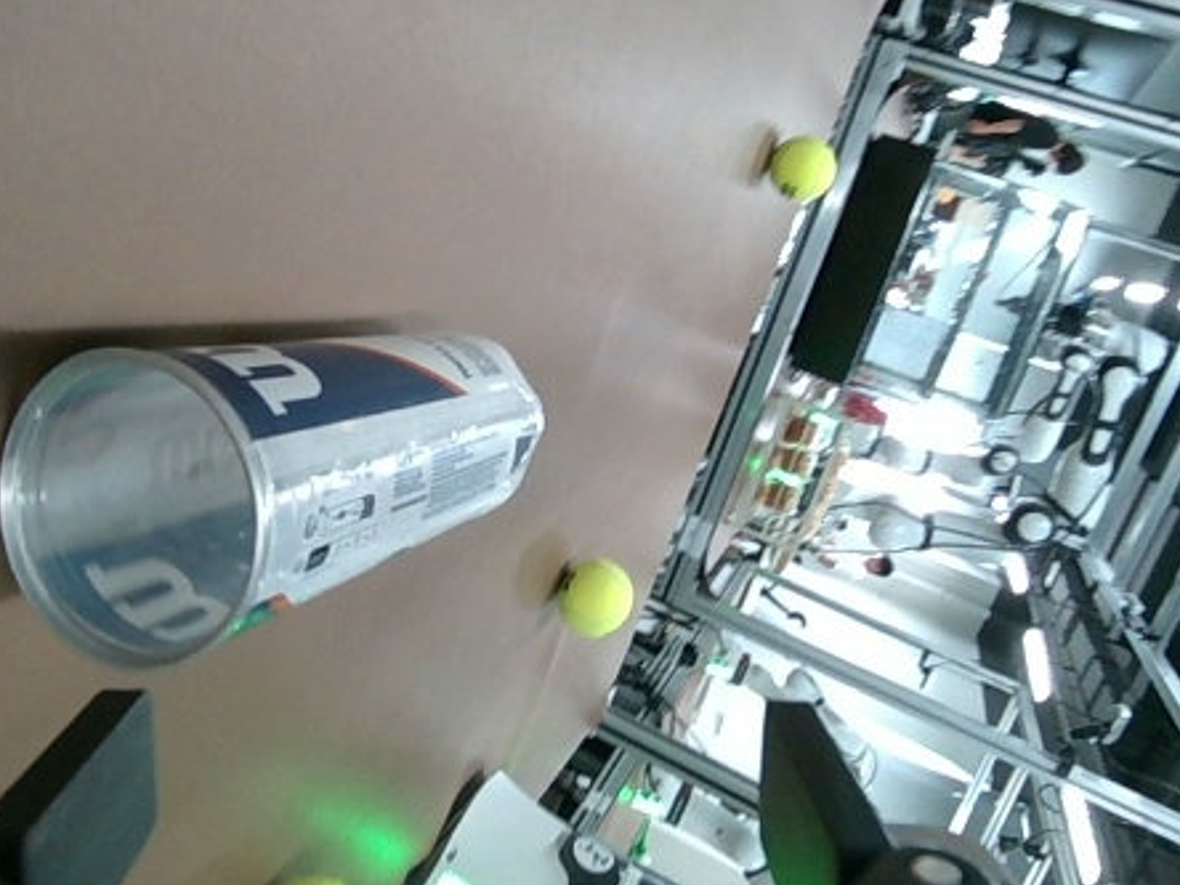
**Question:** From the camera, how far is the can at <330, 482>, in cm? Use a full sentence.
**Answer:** The can at <330, 482> has a depth from the camera of 26.8 centimetres.

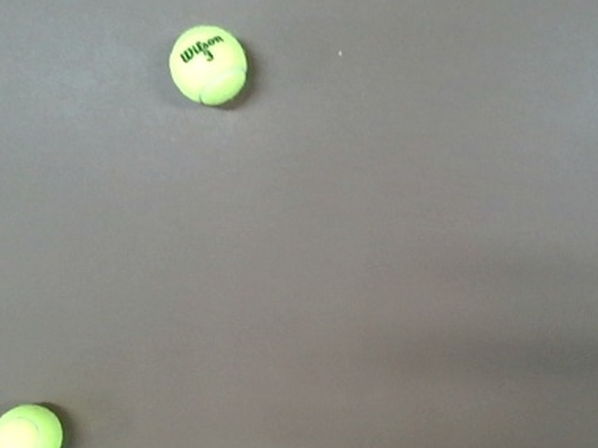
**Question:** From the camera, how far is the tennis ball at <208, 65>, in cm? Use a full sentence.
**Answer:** The tennis ball at <208, 65> has a depth from the camera of 52.9 centimetres.

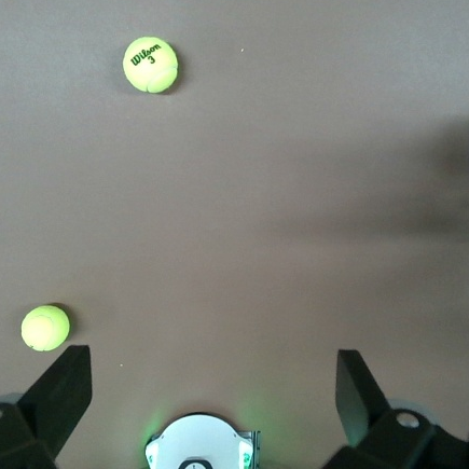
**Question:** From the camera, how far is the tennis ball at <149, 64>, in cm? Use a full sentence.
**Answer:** The tennis ball at <149, 64> has a depth from the camera of 51.4 centimetres.

